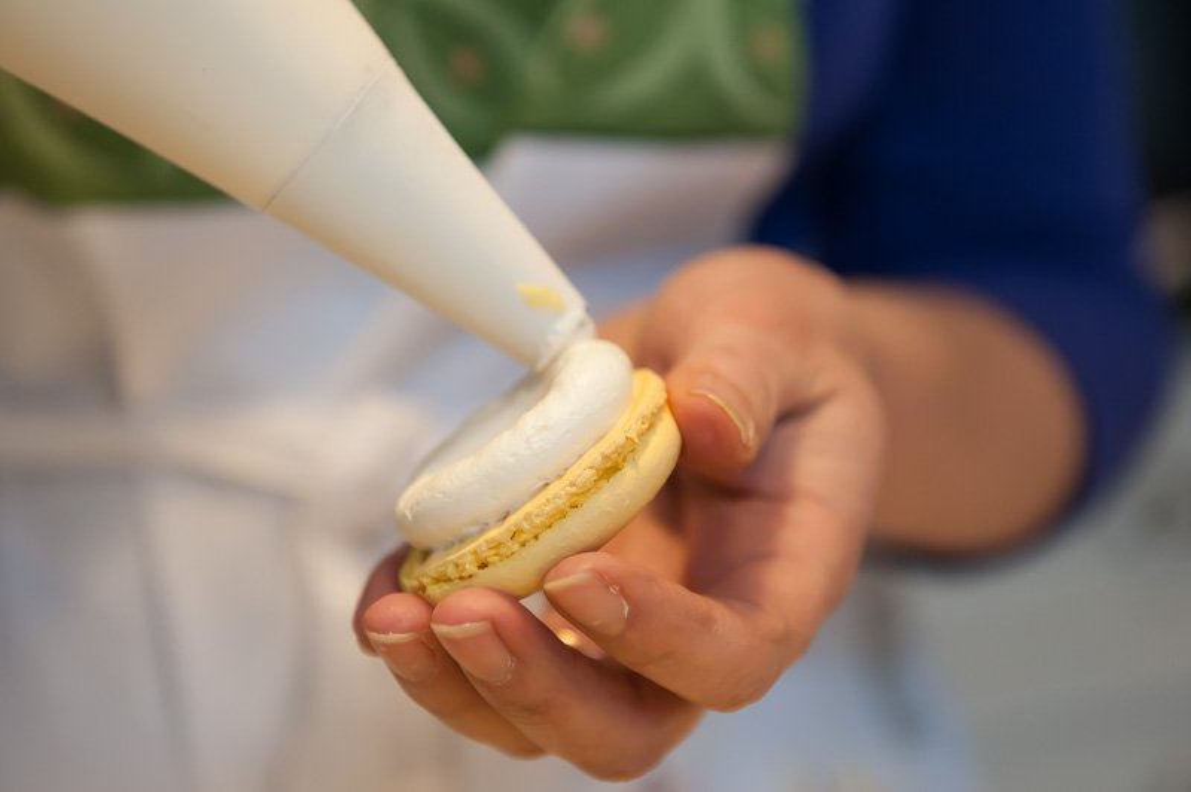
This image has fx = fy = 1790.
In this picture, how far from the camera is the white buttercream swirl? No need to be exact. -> 271 mm
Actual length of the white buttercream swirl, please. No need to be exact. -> 44 mm
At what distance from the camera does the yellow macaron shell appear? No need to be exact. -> 270 mm
